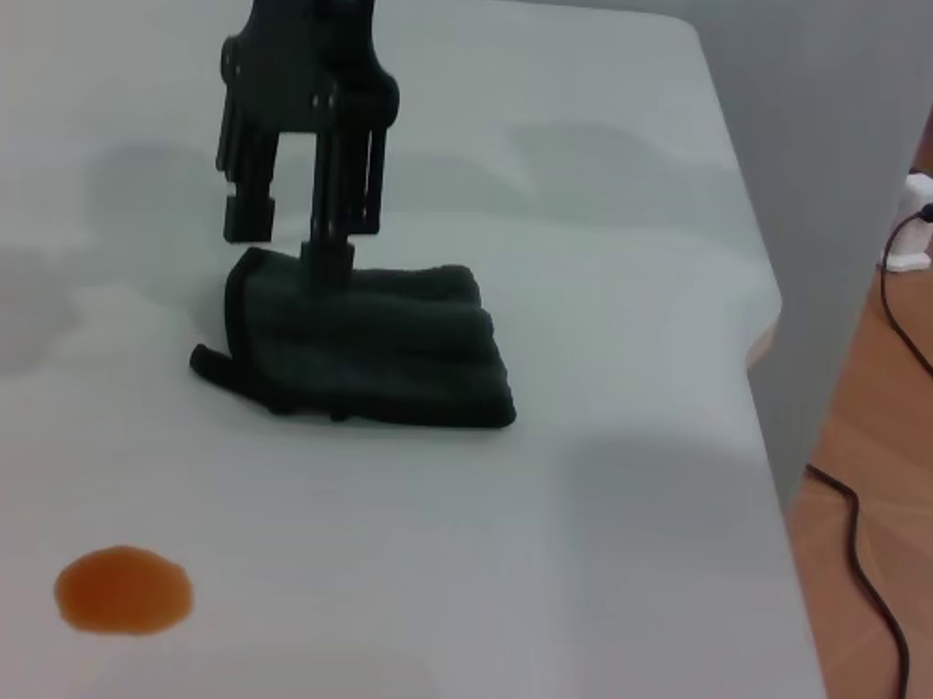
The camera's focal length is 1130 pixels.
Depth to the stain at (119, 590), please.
about 35 cm

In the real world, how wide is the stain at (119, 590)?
about 4 cm

